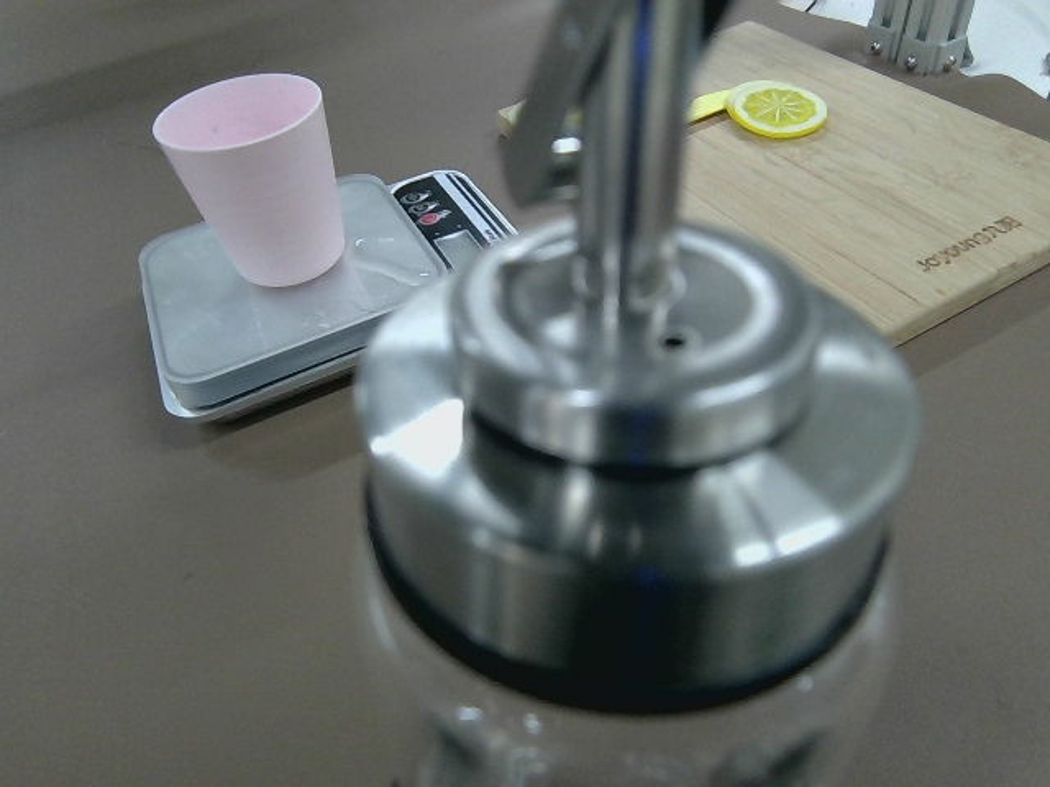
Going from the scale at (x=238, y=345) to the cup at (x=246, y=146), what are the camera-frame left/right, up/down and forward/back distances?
Right: 20 millimeters, up: 81 millimeters, back: 42 millimeters.

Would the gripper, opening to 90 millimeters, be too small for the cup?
Nope.

